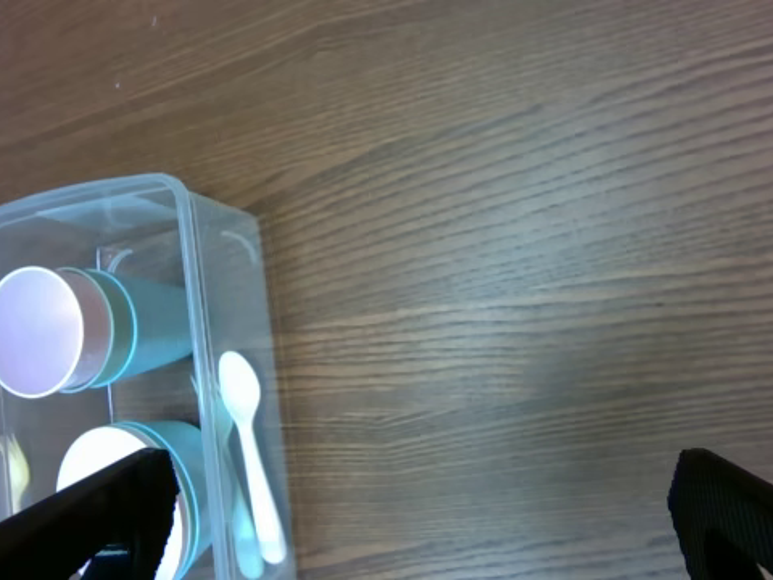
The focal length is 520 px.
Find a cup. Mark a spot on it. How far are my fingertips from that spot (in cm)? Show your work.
Where the fingertips would meet: at (414, 480), depth ≈ 9.5 cm
Cup: at (45, 331), depth ≈ 29.6 cm
Ahead = object depth - fingertip depth = 29.6 - 9.5 = 20.1 cm
Right of the fingertips ≈ -21.1 cm
Down from the fingertips ≈ -1.0 cm
Straight-line distance = sqrt(ahead^2 + right^2 + down^2) = sqrt(20.1^2 + (-21.1)^2 + (-1.0)^2) = 29.2 cm
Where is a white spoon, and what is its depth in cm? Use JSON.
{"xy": [239, 381], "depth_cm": 37.9}
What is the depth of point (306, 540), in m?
0.387
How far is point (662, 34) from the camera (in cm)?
32.5
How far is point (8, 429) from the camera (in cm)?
36.2
